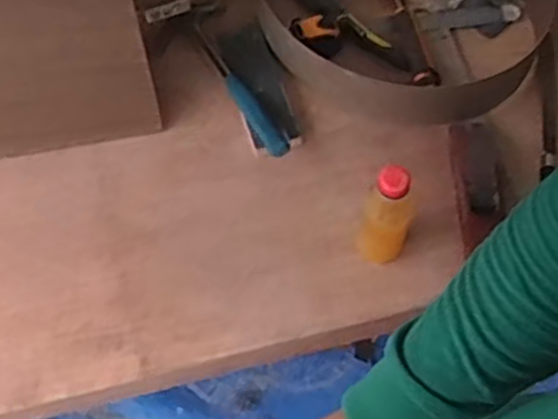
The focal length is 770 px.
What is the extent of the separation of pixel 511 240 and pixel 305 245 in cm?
42.5

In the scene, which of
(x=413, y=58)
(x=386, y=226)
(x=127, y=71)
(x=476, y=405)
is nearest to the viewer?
(x=476, y=405)

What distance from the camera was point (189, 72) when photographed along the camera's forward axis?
0.958 metres

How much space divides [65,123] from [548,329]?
24.38 inches

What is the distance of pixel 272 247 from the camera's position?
2.835ft

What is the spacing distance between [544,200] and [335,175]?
0.448 metres

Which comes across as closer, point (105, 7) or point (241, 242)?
point (105, 7)

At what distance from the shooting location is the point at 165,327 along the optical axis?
0.834 m

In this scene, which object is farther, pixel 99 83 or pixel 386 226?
pixel 99 83

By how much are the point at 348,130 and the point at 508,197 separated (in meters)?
0.204

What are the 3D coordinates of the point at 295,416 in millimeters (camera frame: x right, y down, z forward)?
(32, 367, 1398)

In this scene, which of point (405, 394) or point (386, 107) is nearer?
point (405, 394)

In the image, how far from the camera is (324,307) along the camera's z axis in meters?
0.831

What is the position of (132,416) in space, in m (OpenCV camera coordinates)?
(-0.250, 0.357, 1.387)

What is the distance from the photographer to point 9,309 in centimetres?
84.2

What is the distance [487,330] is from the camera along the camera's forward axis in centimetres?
45.1

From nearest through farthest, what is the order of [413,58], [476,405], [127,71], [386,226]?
[476,405] → [386,226] → [127,71] → [413,58]

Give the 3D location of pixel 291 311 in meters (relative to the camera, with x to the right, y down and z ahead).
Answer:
(0.015, 0.107, 0.830)

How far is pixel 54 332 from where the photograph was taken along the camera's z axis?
831 mm

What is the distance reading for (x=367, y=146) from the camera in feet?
2.967

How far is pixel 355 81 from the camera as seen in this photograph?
867mm

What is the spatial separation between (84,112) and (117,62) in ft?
0.264

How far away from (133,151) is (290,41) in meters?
0.222
